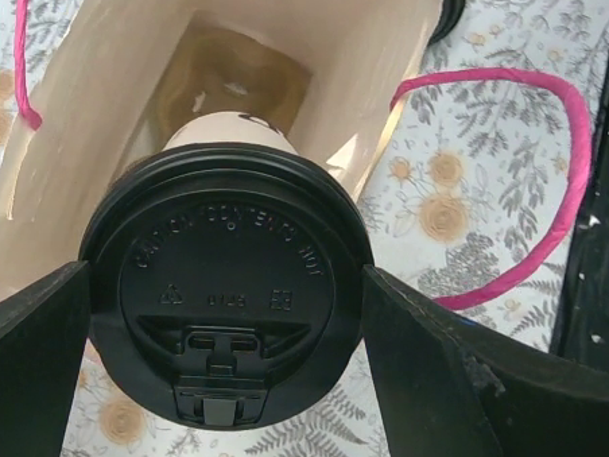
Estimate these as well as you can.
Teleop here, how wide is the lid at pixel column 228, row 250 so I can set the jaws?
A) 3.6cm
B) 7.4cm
B) 7.4cm
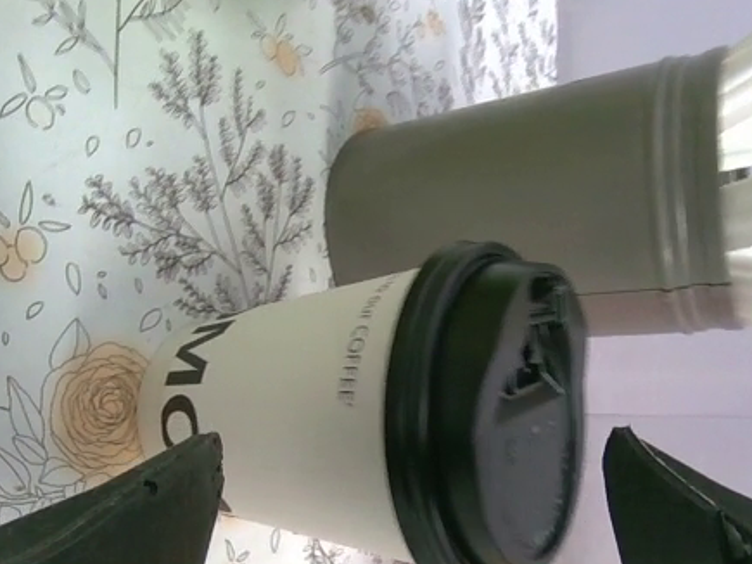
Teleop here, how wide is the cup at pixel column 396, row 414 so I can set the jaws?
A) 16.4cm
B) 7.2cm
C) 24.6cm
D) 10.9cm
B) 7.2cm
